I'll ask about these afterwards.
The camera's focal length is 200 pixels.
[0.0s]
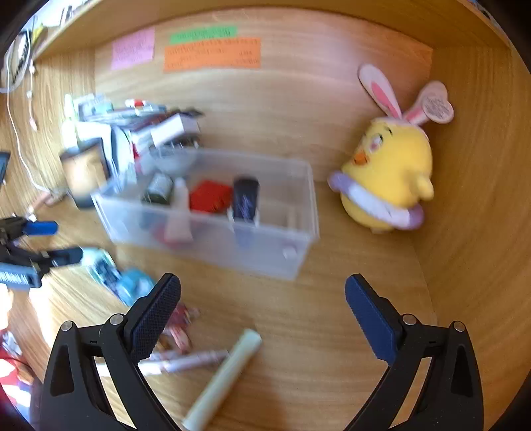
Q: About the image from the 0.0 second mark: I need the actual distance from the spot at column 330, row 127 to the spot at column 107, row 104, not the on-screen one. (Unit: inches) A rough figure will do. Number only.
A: 22
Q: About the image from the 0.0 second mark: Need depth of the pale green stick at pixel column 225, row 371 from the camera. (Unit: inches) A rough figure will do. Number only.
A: 5
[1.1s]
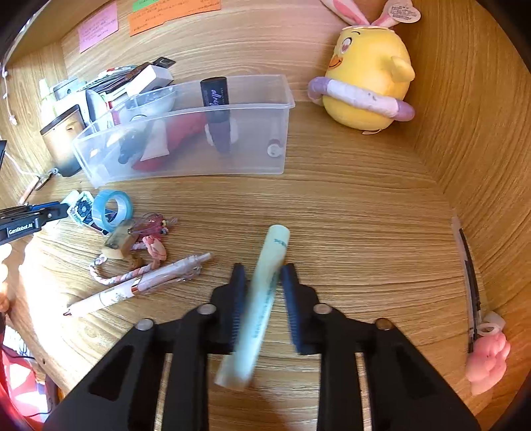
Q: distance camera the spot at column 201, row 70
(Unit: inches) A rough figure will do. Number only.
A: 12
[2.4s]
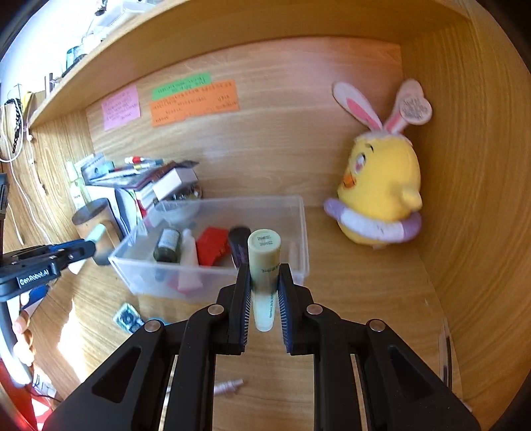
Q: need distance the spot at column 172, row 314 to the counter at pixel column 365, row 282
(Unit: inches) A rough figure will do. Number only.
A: 10
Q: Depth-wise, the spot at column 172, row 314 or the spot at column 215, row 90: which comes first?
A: spot at column 172, row 314
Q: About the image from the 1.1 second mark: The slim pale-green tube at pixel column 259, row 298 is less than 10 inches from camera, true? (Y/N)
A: Y
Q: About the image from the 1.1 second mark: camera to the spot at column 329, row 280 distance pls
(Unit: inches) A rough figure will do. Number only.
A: 5
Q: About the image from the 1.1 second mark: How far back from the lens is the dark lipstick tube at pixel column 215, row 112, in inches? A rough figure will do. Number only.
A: 6
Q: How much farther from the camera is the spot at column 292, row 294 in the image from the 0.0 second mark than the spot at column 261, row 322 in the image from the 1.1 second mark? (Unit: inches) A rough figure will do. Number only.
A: 4
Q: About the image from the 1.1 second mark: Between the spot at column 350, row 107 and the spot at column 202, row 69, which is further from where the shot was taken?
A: spot at column 202, row 69
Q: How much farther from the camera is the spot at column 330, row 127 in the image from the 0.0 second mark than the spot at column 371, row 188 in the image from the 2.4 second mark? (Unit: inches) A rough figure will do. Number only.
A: 4
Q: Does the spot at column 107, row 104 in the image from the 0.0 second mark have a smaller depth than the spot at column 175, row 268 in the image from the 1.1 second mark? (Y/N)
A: N
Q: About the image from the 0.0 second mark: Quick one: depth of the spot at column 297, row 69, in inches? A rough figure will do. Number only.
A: 11
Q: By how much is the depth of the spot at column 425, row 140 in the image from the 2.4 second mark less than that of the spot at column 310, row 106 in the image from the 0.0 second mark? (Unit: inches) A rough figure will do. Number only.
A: 4
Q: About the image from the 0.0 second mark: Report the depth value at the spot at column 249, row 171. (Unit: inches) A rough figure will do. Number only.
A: 12
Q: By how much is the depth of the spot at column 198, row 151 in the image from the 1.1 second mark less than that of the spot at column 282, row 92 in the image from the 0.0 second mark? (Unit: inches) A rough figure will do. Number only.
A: 5
